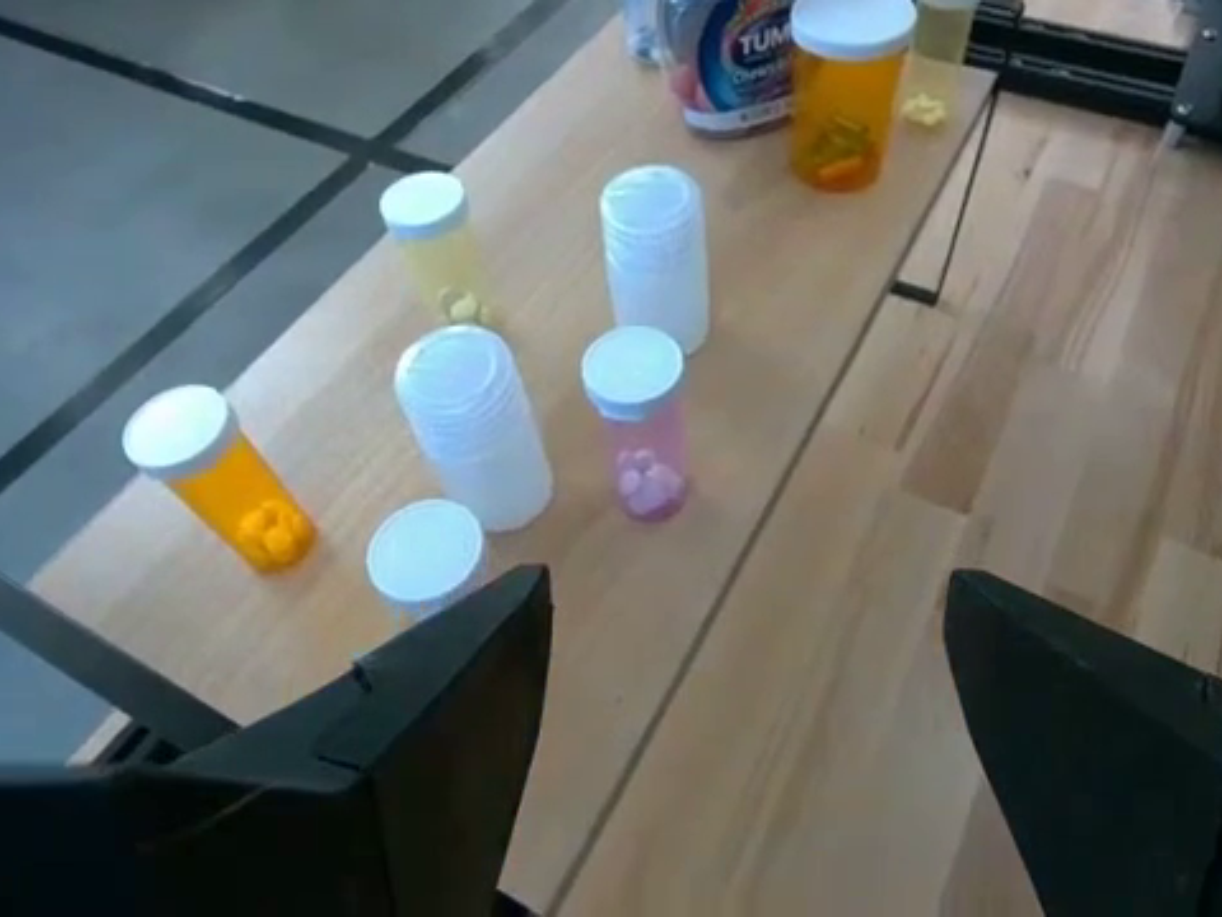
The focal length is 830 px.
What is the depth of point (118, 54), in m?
2.343
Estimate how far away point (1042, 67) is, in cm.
61.7
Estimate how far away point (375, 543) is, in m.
0.189
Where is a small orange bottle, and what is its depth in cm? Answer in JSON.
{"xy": [189, 447], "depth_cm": 21.0}
